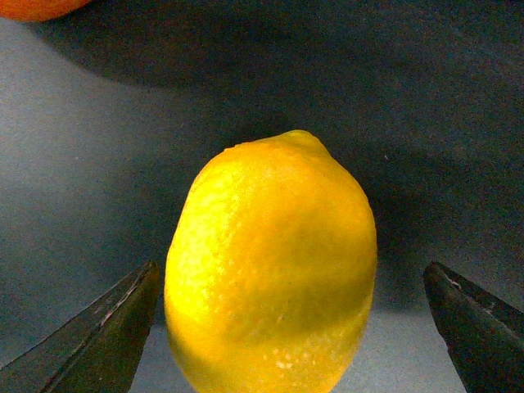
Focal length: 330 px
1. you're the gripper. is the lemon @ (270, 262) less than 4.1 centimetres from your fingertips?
Yes
